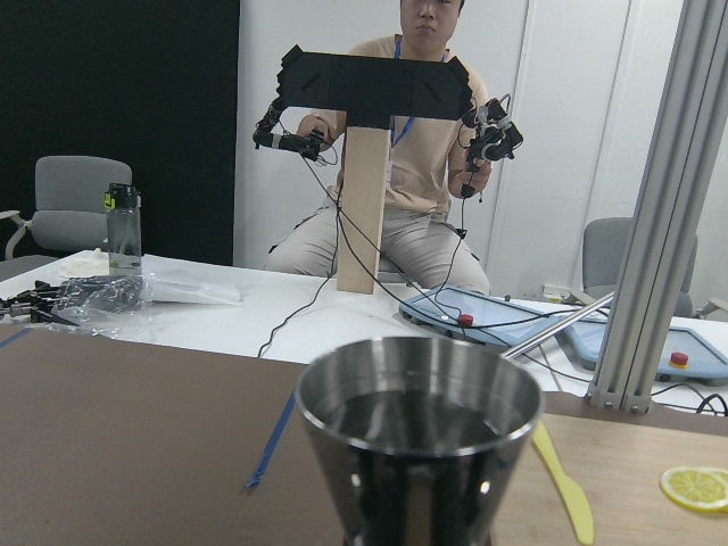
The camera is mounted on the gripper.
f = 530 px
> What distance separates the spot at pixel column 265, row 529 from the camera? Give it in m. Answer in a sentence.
The distance between the lens and the spot at pixel column 265, row 529 is 0.431 meters.
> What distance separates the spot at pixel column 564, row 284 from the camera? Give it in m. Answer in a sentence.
The distance between the lens and the spot at pixel column 564, row 284 is 2.625 meters.
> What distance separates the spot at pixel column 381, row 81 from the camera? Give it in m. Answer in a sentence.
The distance between the lens and the spot at pixel column 381, row 81 is 1.160 meters.
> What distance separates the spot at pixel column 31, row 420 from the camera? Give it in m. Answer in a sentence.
The distance between the lens and the spot at pixel column 31, row 420 is 0.541 meters.
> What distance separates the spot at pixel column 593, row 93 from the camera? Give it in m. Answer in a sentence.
The distance between the lens and the spot at pixel column 593, row 93 is 2.355 meters.
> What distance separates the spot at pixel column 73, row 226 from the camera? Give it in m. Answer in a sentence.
The distance between the lens and the spot at pixel column 73, row 226 is 2.317 meters.
